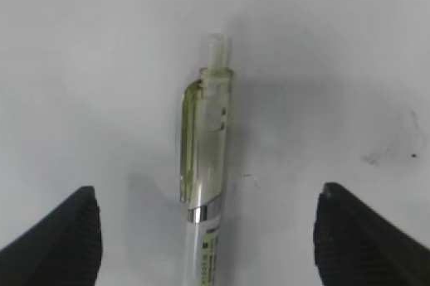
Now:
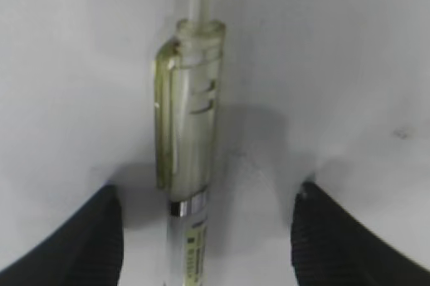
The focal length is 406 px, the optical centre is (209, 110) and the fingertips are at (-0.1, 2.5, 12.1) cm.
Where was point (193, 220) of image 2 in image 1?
[207, 226]
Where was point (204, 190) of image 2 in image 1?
[217, 197]
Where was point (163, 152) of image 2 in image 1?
[187, 169]
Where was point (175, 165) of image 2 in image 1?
[195, 177]
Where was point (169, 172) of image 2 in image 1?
[190, 185]
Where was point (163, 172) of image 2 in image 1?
[186, 188]
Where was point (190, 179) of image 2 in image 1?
[206, 187]
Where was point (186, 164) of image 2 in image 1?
[203, 174]
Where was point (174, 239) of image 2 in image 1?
[191, 245]
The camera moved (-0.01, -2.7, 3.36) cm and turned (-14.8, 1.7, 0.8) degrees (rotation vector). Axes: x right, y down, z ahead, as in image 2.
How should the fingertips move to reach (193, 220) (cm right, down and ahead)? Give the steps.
Match in image 1: (207, 226)
Lens distortion: small
Corrected for the turn = (207, 226) rotated by (14.8, -1.7, -0.8) degrees = (196, 118)
Shift in y = 118 - 220 = -102 px
Pixels from centre = 118 - 110 = 8 px
Depth = (focal length * move down - pixels from centre * move ahead) / shift = (406 * (-2.7) - 8 * 3.36) / (-102) = (-1096.2 - 26.88) / (-102) = -1123.08 / (-102) = 11.0 cm
Right of the camera = (x - centre x) * depth / focal length = (193 - 209) * 11.0 / 406 = -0.4 cm
Down from the camera = (y - centre y) * depth / focal length = (220 - 110) * 11.0 / 406 = 3.0 cm
Offset = (right, down, depth) - fingertips = (-0.4, 3.0, 11.0) - (-0.1, 2.5, 12.1) = (-0.3, 0.5, -1.1) cm
Would closing now pinch that exact spot? yes
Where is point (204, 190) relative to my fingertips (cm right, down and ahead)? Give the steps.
Match in image 1: (217, 197)
Lens distortion: small
Corrected for the turn = (217, 197) rotated by (14.8, -1.7, -0.8) degrees = (205, 91)
Shift in y = 91 - 190 = -99 px
Pixels from centre = 91 - 110 = -19 px
Depth = (focal length * move down - pixels from centre * move ahead) / shift = (406 * (-2.7) - (-19) * 3.36) / (-99) = (-1096.2 - (-63.84)) / (-99) = -1032.36 / (-99) = 10.4 cm
Right of the camera = (x - centre x) * depth / focal length = (204 - 209) * 10.4 / 406 = -0.1 cm
Down from the camera = (y - centre y) * depth / focal length = (190 - 110) * 10.4 / 406 = 2.0 cm
Offset = (right, down, depth) - fingertips = (-0.1, 2.0, 10.4) - (-0.1, 2.5, 12.1) = (0.0, -0.5, -1.7) cm
Would closing now pinch that exact spot? maybe
